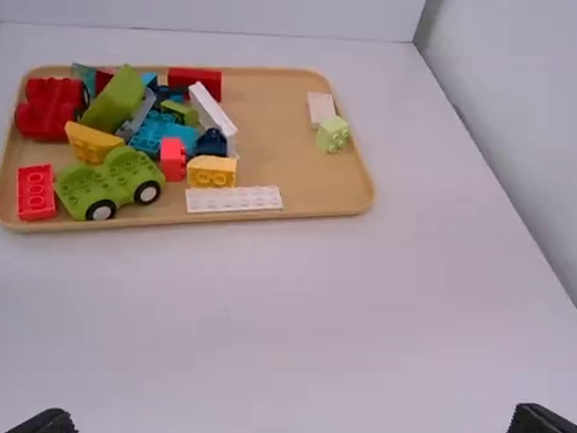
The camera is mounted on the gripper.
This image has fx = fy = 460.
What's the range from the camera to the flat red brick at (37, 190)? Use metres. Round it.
0.43 m

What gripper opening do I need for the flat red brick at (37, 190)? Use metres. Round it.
0.03 m

